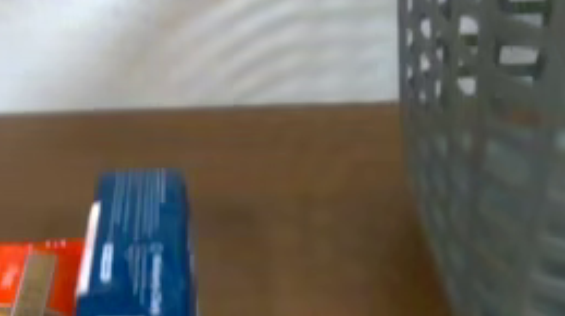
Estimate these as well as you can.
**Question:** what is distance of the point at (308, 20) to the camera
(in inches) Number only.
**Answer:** 24.7

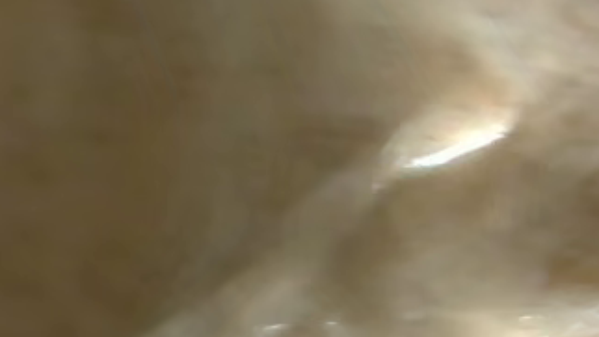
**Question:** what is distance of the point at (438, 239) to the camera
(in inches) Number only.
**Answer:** 3.7

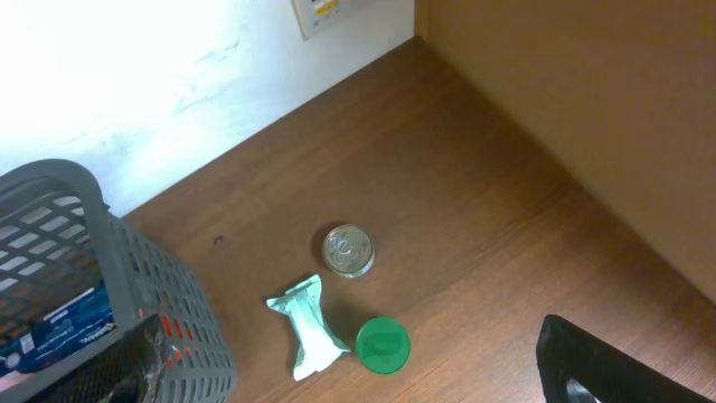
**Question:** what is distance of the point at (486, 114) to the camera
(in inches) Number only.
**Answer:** 25.1

